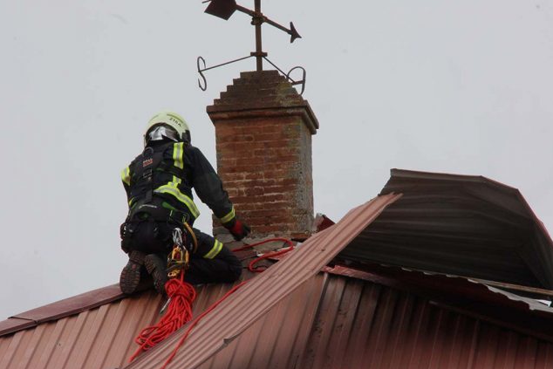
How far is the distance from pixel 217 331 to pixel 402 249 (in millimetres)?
2338

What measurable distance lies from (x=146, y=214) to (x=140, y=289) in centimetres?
51

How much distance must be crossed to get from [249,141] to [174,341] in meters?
5.97

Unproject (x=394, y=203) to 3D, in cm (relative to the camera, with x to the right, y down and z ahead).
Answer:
(66, 11, 1292)

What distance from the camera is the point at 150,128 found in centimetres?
1657

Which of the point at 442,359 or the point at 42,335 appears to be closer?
the point at 442,359

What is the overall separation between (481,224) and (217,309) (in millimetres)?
1772

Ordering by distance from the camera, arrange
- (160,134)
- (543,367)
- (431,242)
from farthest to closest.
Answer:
1. (160,134)
2. (431,242)
3. (543,367)

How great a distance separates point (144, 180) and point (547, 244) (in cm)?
379

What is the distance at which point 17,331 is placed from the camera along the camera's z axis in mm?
14898

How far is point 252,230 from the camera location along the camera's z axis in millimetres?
17951

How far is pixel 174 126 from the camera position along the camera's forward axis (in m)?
16.6

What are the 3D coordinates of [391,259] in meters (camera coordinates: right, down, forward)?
(0.70, 0.46, 14.12)

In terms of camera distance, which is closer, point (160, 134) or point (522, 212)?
point (522, 212)

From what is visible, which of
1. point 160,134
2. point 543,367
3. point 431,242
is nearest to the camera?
point 543,367

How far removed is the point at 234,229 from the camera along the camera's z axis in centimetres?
1631

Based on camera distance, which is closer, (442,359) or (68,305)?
(442,359)

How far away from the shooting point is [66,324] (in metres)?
15.0

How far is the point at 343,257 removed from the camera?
46.3ft

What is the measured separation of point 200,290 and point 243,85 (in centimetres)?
335

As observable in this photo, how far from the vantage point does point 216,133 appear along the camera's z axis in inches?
726

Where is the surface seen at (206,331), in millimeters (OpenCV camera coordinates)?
(-370, 772, 12128)

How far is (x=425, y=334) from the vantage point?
12896mm
